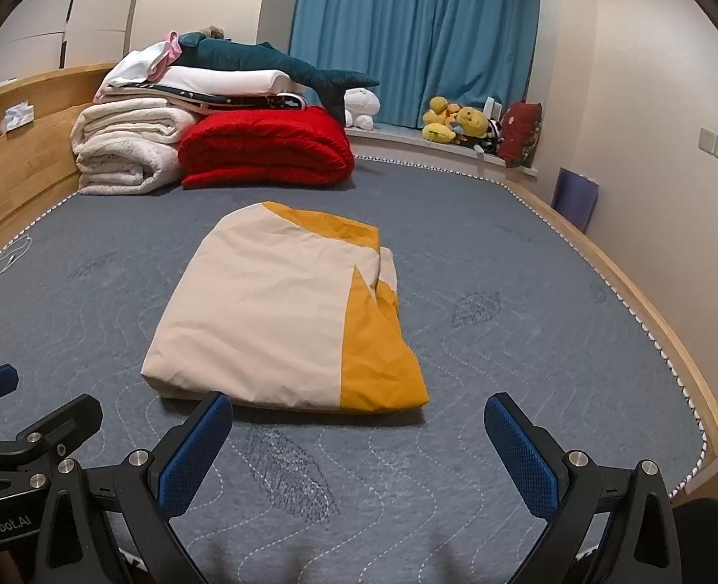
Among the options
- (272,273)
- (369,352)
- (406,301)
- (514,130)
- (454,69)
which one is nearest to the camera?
(369,352)

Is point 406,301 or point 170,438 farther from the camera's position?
point 406,301

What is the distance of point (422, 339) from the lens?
40.4 centimetres

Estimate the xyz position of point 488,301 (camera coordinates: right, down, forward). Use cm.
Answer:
(23.6, 1.5, 51.1)

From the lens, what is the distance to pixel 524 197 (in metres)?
1.187

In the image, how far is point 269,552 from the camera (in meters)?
0.168

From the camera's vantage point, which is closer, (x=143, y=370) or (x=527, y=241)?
(x=143, y=370)

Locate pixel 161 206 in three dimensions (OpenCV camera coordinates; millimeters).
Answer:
(-589, -261, 734)

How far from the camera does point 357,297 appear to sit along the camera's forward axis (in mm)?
368

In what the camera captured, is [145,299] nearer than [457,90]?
Yes

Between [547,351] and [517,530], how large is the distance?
0.308 meters

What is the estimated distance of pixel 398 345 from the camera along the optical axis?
323mm

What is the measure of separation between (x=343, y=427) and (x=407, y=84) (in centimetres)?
206.2

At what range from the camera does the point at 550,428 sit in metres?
0.300

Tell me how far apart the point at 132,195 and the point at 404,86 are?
5.655 feet

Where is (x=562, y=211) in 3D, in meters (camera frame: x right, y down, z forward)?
(0.963, -0.391, 1.154)

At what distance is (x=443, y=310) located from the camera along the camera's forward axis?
0.467m

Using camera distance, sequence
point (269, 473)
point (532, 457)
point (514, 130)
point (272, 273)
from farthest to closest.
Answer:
point (514, 130) → point (272, 273) → point (269, 473) → point (532, 457)

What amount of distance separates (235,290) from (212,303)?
3.5 centimetres

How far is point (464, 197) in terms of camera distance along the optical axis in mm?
1052

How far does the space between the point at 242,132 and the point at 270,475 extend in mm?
876

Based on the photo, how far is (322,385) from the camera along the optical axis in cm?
27.1

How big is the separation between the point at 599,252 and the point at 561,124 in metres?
0.819
